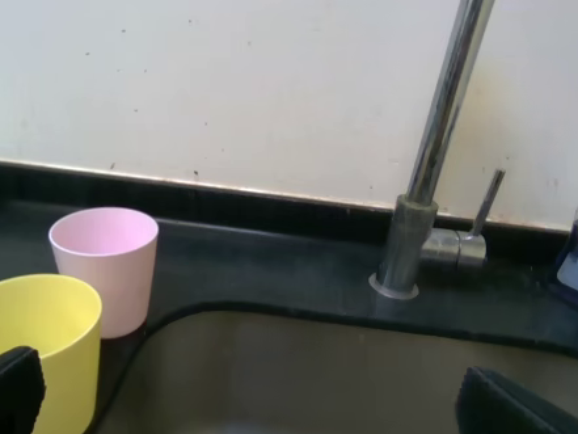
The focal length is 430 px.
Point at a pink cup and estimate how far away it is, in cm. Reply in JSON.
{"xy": [104, 237], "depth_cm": 36.5}
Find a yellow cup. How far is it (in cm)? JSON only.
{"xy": [34, 310], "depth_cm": 27.1}
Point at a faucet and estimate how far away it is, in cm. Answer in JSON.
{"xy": [418, 243], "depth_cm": 41.6}
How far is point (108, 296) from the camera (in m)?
0.321
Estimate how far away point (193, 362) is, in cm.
39.9
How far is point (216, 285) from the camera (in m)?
0.428
